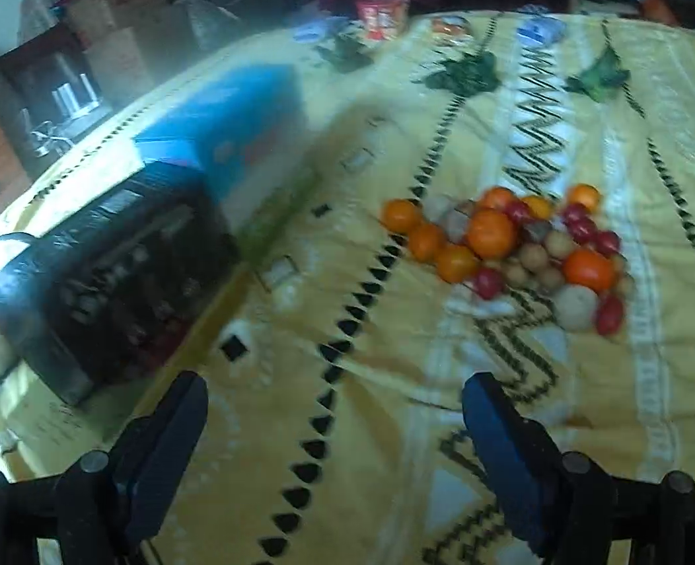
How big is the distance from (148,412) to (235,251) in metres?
0.162

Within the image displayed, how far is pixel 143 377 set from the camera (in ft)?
0.877

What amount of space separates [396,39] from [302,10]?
4.109 meters

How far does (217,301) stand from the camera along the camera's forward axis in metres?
0.328

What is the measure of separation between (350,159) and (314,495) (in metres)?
0.385

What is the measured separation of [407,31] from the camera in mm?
898

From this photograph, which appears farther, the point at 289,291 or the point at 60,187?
the point at 60,187

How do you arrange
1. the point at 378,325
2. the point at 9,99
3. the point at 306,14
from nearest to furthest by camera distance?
the point at 378,325 < the point at 9,99 < the point at 306,14

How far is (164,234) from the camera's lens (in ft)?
0.902

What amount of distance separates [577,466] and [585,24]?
122.6 centimetres

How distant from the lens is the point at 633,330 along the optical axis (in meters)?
0.265

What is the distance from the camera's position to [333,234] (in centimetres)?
39.9

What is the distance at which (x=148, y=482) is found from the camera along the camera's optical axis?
6.9cm

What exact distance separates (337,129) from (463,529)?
50.6cm

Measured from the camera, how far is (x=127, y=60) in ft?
4.469

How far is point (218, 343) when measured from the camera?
1.043 ft

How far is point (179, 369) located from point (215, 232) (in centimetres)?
11.4

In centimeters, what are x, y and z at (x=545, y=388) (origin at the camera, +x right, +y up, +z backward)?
(13.7, -7.3, -25.1)

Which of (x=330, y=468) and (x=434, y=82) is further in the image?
(x=434, y=82)

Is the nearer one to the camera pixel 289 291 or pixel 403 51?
pixel 289 291

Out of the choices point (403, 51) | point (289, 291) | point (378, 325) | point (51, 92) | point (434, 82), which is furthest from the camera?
point (51, 92)

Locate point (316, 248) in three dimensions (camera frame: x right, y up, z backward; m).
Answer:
(-0.029, 0.032, -0.381)

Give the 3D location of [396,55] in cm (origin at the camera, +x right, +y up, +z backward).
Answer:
(11.1, 49.3, -78.3)
